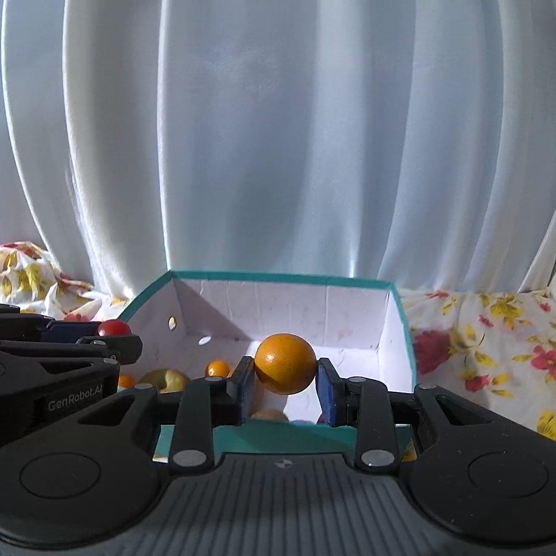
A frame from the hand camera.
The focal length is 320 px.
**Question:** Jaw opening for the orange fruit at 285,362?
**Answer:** Close to 2.5 centimeters.

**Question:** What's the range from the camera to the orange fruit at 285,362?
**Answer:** 12.2 centimeters.

